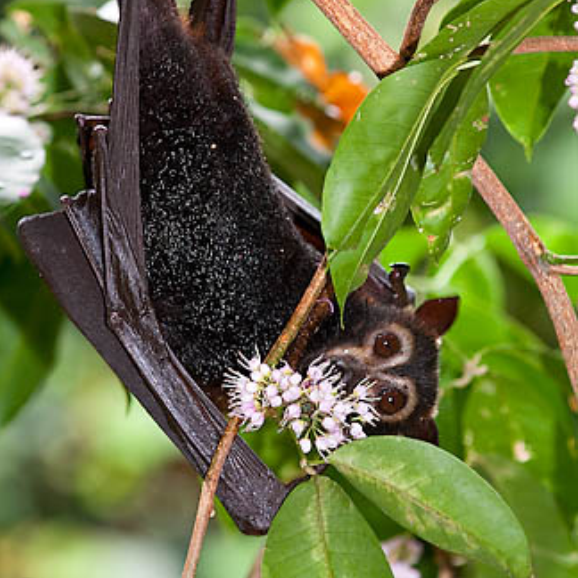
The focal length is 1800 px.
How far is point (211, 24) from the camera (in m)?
0.832
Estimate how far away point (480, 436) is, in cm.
86.6
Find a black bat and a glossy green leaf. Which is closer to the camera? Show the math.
Black bat: pixel (206, 209), depth ≈ 79.2 cm
Glossy green leaf: pixel (379, 168), depth ≈ 64.8 cm
Compare the depths: 64.8 < 79.2
Answer: glossy green leaf
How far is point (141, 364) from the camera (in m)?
0.737
